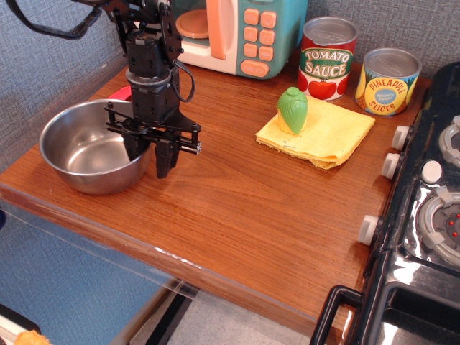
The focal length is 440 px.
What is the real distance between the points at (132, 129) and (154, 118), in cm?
3.4
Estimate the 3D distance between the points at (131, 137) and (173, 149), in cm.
4.2
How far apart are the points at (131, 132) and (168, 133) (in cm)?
3.8
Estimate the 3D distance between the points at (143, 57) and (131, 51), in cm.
1.1
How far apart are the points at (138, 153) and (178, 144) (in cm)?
5.1
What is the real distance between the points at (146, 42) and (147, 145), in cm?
12.8
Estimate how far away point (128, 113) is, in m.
0.422
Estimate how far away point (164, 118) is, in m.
0.418
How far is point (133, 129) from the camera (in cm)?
43.1
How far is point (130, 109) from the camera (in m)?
0.427
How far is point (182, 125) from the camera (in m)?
0.410
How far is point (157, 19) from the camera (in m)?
0.345
